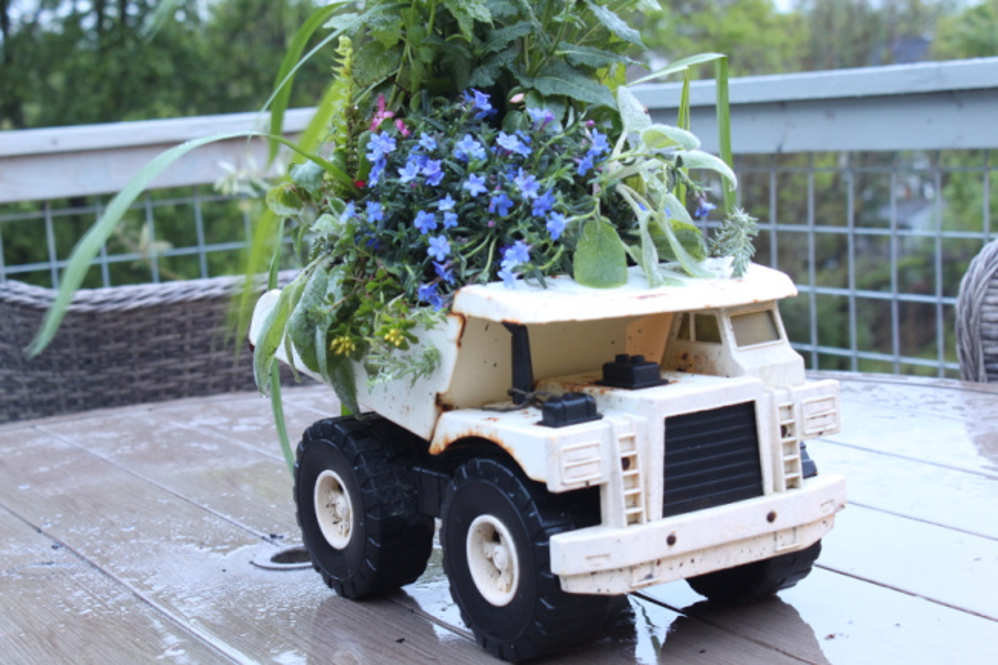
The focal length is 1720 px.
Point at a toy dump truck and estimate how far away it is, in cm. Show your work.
Position in the image: (578, 455)
Opposite edges: (297, 501), (836, 413)
Size in the image = sqrt((836 - 297)**2 + (501 - 413)**2) = 546 px
True size ~ 35.0 cm
Depth = focal length * true size / size in the image = 1720 * 35.0 / 546 = 110.3 cm
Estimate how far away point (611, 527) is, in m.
1.05
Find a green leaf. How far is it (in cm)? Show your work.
Position in the image: (309, 320)
Opposite edges: (304, 364), (317, 269)
Size in the image = sqrt((317 - 304)**2 + (364 - 269)**2) = 96 px
True size ~ 6.6 cm
Depth = focal length * true size / size in the image = 1720 * 6.6 / 96 = 118.2 cm
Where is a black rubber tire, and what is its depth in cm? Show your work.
Position in the image: (372, 502)
Opposite edges: (346, 418), (383, 592)
Size in the image = sqrt((383 - 346)**2 + (592 - 418)**2) = 178 px
True size ~ 12.4 cm
Depth = focal length * true size / size in the image = 1720 * 12.4 / 178 = 119.8 cm
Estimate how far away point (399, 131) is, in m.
1.16
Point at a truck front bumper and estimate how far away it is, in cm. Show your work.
Position in the image: (696, 539)
Opposite edges: (551, 570), (843, 506)
Size in the image = sqrt((843 - 551)**2 + (570 - 506)**2) = 299 px
True size ~ 18.5 cm
Depth = focal length * true size / size in the image = 1720 * 18.5 / 299 = 106.4 cm
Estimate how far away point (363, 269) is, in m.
1.17
